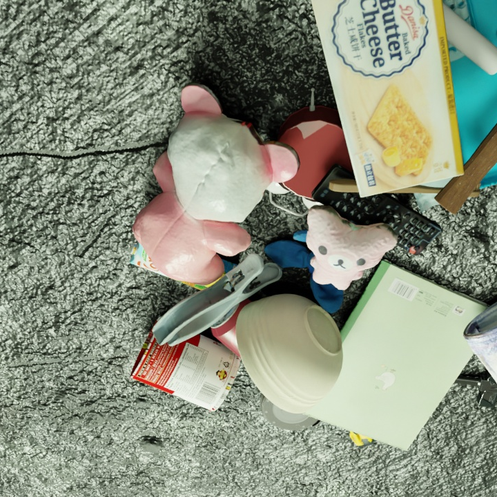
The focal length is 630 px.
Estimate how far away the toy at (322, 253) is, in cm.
74.6
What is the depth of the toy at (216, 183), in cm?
67.6
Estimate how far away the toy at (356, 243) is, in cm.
68.0
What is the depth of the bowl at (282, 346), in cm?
76.6
